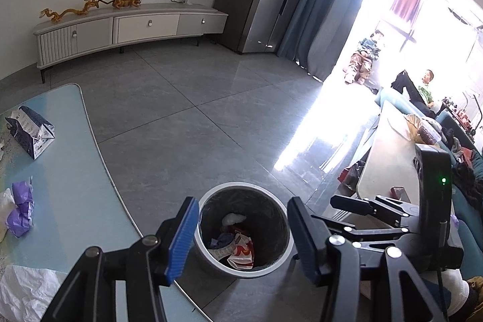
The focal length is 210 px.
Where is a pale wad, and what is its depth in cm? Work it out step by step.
Location: (233, 218)
Edges: (221, 222), (243, 215)
Size in pixels = sqrt((243 - 221)**2 + (222 - 215)**2) = 23 px
Real size ~ 6.8 cm
Distance = focal length * real size / size in pixels = 210 * 6.8 / 23 = 62.1 cm
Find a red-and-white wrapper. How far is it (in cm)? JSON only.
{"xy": [241, 253], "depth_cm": 48.8}
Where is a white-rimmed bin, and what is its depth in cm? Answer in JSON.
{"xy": [245, 188], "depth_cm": 52.6}
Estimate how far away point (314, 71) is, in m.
2.213
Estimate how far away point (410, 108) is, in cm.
145.8
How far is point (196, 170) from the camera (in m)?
0.834
